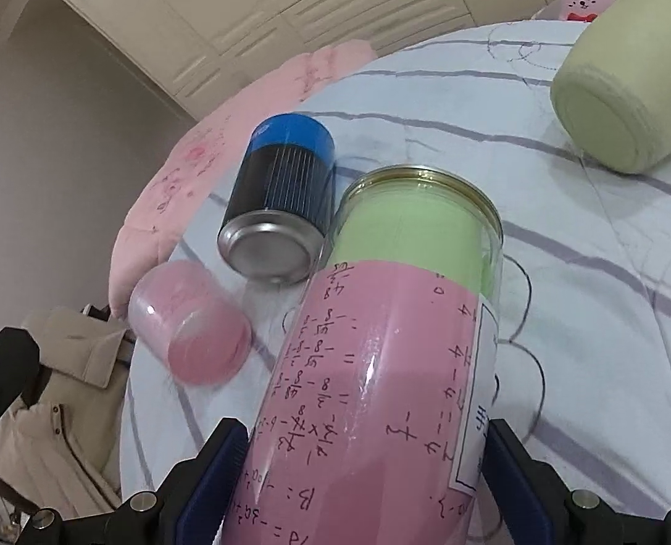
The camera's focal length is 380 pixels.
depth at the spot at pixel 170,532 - 6cm
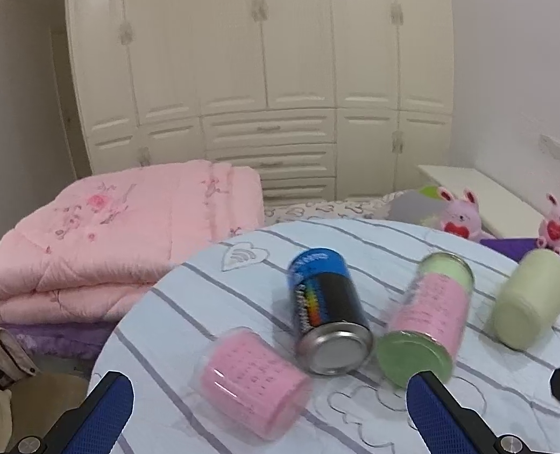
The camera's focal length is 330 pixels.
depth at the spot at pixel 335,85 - 180cm
